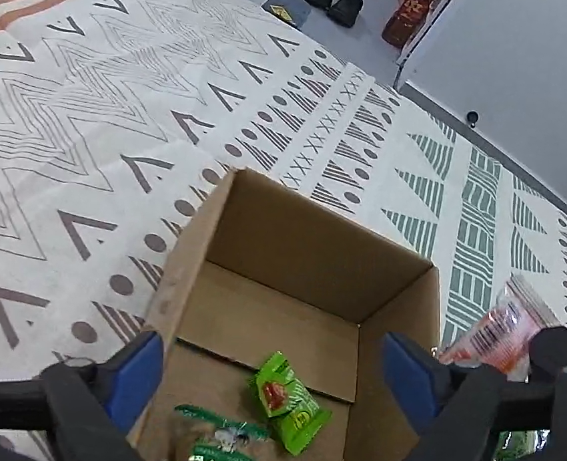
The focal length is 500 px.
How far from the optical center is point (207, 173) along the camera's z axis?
0.417 meters

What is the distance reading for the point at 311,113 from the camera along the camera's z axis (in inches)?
21.92

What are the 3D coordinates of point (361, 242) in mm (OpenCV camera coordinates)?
(50, 8, 313)

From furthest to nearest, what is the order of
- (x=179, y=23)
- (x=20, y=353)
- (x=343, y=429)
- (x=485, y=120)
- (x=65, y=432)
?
(x=485, y=120) > (x=179, y=23) > (x=343, y=429) > (x=20, y=353) > (x=65, y=432)

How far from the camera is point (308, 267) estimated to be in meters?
0.338

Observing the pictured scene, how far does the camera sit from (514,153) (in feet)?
5.268

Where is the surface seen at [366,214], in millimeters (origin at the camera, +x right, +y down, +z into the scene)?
(81, -16, 483)

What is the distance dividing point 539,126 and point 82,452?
1.747 m

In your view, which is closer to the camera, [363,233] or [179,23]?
[363,233]

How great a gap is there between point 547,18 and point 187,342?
4.948 ft

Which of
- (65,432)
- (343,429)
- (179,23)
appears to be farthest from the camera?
(179,23)

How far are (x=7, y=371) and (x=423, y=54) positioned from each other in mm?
1587

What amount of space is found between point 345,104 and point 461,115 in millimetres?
1166

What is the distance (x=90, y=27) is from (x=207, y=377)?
1.290 ft

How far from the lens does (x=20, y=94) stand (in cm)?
37.9

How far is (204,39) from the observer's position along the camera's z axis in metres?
0.556

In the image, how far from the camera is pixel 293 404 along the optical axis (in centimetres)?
28.9

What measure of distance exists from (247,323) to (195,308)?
37mm

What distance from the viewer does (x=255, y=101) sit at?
526 mm

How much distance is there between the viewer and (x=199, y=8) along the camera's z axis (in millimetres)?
589

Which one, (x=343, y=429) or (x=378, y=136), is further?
(x=378, y=136)

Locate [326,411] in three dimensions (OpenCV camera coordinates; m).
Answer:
(0.028, 0.115, 0.301)
